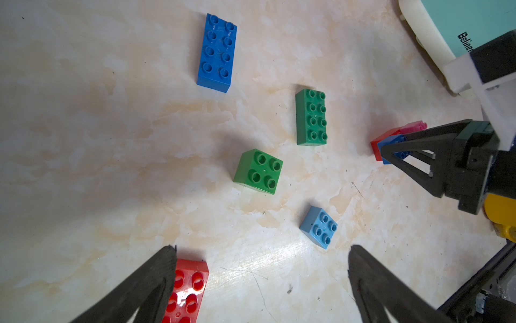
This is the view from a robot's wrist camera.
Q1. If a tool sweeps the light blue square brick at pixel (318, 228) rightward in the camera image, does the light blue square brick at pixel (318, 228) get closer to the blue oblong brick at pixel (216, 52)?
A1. No.

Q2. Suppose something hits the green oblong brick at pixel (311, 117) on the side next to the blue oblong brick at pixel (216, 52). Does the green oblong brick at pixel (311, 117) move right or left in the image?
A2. Right.

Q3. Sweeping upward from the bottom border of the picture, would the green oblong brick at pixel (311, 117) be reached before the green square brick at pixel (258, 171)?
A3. No.

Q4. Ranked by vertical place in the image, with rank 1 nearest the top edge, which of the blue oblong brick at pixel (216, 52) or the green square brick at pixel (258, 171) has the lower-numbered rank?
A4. The blue oblong brick.

